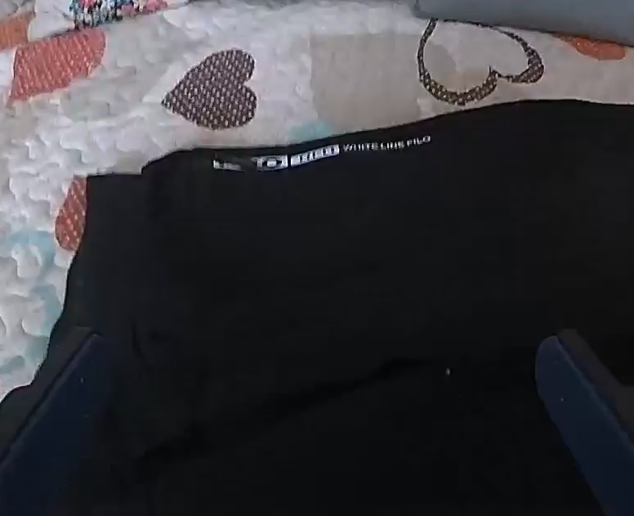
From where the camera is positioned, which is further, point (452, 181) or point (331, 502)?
point (452, 181)

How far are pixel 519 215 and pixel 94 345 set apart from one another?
0.693 ft

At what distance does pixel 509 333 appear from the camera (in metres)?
0.203

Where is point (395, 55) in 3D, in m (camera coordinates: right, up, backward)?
(0.059, 0.152, -0.354)

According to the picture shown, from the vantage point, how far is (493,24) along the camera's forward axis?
0.372 m

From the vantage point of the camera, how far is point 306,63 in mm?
352

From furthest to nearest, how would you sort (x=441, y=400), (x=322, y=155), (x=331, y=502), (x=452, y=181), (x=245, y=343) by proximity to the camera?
(x=322, y=155)
(x=452, y=181)
(x=245, y=343)
(x=441, y=400)
(x=331, y=502)

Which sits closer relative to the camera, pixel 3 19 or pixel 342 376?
pixel 342 376

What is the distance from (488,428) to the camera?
0.592 feet

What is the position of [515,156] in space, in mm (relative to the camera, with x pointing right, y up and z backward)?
(115, 56, -270)

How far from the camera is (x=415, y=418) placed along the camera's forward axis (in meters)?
0.187

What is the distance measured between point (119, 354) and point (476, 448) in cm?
15.5

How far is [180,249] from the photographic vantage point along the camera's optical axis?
0.250m

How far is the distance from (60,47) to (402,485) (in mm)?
407

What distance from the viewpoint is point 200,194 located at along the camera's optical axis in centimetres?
27.7

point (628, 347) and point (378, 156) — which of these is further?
point (378, 156)

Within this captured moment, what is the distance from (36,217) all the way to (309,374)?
20.3 cm

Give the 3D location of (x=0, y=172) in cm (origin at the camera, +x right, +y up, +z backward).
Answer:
(-22.4, 5.2, -30.0)

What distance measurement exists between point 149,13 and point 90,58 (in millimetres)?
67

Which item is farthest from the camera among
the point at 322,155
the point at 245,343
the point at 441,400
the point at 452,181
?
the point at 322,155

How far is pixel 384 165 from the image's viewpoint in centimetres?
28.6

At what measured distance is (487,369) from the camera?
0.195 metres

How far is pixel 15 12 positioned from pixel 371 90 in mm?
389
